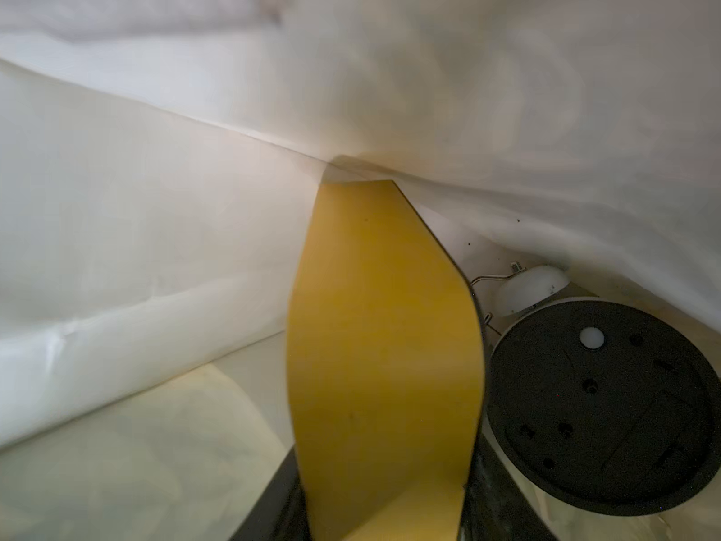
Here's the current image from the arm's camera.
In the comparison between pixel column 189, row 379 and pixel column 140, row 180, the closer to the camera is pixel column 140, row 180.
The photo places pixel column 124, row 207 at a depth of 8.7 centimeters.
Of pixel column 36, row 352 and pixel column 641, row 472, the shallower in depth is pixel column 36, row 352.
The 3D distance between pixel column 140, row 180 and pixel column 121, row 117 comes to 1.5 centimeters.
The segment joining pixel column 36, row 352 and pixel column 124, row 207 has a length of 4.9 centimeters.
